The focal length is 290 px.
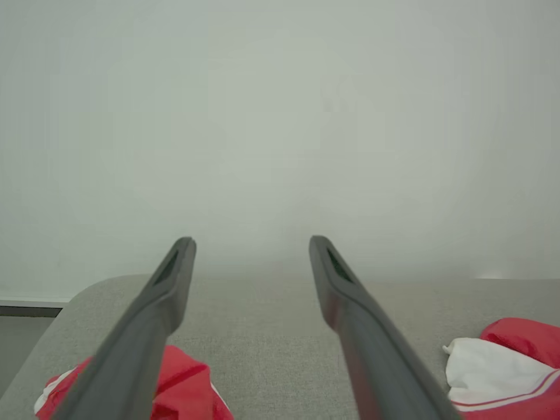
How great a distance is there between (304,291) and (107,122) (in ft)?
1.555

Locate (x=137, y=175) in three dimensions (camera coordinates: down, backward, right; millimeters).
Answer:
(-72, -571, -298)

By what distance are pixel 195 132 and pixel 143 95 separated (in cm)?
11.7

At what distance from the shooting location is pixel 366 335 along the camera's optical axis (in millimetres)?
69

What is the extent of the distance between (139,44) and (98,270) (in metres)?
0.521

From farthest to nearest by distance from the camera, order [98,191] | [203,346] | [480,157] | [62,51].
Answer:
[480,157]
[98,191]
[62,51]
[203,346]

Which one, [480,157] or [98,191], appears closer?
[98,191]

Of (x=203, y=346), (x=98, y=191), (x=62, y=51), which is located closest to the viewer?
(x=203, y=346)

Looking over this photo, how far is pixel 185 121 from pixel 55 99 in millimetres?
244

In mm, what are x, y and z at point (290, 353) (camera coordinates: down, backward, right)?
(155, -316, 11)

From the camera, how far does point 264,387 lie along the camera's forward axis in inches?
10.84

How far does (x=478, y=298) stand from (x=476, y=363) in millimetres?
194

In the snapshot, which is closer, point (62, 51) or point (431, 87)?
point (62, 51)

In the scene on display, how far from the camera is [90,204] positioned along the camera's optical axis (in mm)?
582

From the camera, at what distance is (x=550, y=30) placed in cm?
58.5

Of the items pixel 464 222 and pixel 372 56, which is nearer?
pixel 372 56

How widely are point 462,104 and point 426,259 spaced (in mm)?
393

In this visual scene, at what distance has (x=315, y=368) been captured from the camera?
0.303m

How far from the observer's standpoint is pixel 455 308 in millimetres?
441

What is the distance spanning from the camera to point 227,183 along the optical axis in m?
0.614

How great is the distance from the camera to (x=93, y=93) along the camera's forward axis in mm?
489

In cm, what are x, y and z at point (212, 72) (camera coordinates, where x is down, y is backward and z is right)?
(-25.4, -51.1, -12.3)

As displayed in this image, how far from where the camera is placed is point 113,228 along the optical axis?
615 millimetres
